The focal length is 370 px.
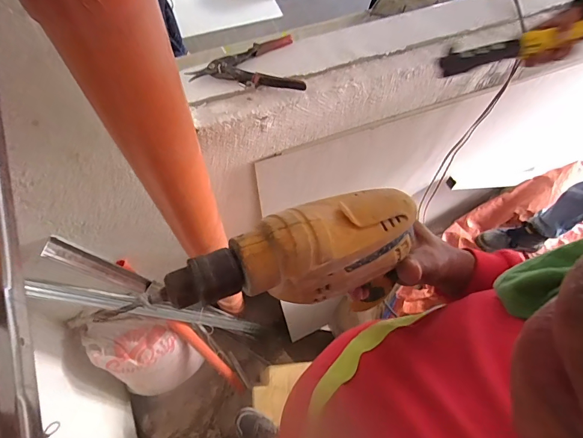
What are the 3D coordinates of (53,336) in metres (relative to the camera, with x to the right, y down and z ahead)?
(-0.807, 0.399, 1.241)

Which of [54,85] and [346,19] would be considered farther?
[346,19]

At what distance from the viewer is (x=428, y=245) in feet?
1.133

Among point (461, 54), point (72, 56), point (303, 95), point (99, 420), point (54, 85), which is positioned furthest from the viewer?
point (99, 420)

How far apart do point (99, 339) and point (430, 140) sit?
124.6cm

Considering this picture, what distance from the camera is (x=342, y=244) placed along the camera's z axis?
253 mm

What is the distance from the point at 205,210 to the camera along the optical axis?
71.5 cm

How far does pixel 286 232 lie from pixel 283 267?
0.074ft

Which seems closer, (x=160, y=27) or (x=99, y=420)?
(x=160, y=27)

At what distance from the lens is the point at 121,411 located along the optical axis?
5.088 ft

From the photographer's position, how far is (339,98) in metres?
0.779

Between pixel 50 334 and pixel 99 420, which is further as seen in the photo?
pixel 99 420

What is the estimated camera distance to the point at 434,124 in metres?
1.023

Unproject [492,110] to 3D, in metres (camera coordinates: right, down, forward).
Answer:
(0.594, -0.320, 1.080)

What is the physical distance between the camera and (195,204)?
0.665m

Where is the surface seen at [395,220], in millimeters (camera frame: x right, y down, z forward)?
(78, 1, 274)

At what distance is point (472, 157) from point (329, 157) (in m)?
0.658

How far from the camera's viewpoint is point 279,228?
24.0 centimetres

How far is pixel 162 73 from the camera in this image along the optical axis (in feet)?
1.343

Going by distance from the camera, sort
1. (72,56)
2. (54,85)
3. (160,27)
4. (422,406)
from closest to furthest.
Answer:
(422,406) < (72,56) < (160,27) < (54,85)

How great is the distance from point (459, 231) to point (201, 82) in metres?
1.185

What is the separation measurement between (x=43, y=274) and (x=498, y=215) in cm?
158.0

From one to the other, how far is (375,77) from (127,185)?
57.4 cm
